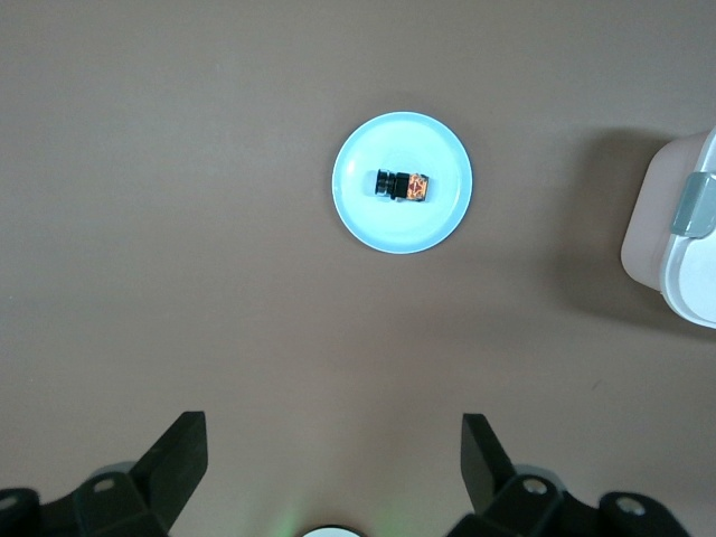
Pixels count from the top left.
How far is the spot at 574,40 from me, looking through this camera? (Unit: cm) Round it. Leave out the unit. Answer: 55
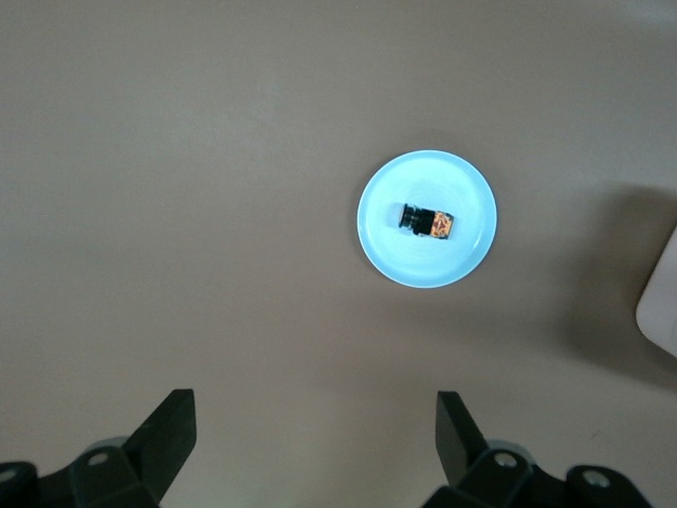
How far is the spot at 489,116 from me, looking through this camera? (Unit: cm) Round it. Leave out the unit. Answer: 54
